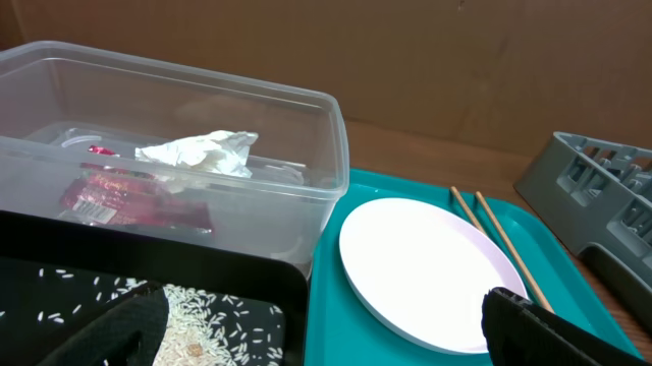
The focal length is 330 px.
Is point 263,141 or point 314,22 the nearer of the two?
point 263,141

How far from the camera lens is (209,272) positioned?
256 millimetres

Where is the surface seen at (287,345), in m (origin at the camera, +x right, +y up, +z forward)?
(-0.029, -0.119, 0.243)

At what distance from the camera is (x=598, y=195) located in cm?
41.2

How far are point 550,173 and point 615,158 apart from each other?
14.7 centimetres

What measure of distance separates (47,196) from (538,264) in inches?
19.16

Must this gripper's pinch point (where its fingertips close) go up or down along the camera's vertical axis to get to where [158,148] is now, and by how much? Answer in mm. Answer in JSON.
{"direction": "up", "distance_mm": 69}

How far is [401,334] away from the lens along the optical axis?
0.873 feet

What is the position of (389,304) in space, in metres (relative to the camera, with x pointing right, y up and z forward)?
(0.055, -0.106, 0.290)

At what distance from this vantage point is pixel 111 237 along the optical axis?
0.789 ft

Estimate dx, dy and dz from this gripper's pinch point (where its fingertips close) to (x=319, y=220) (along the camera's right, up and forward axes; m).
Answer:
(-0.005, 0.006, 0.164)

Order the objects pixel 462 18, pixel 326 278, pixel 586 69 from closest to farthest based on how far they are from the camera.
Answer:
pixel 326 278 < pixel 462 18 < pixel 586 69

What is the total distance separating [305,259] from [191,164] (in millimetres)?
138

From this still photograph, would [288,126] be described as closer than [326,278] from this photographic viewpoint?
No

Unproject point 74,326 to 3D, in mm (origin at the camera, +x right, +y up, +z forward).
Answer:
(-50, -29, 65)

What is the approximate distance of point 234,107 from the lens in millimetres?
382

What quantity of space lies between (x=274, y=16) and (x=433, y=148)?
351 millimetres

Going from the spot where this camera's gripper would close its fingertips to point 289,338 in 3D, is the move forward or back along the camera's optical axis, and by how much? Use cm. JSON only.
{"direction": "forward", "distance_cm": 15.0}

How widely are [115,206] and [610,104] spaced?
31.27 inches

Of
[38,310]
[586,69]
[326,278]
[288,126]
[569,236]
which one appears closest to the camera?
[38,310]

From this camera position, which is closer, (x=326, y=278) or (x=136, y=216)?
(x=136, y=216)

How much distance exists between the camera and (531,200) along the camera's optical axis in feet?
1.675

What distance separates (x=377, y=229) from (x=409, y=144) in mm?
275

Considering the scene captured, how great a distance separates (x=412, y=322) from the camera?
27.9 centimetres

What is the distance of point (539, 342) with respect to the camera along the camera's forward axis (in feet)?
0.236

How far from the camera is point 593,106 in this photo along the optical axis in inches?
24.06

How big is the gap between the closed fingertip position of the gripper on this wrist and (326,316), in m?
0.192
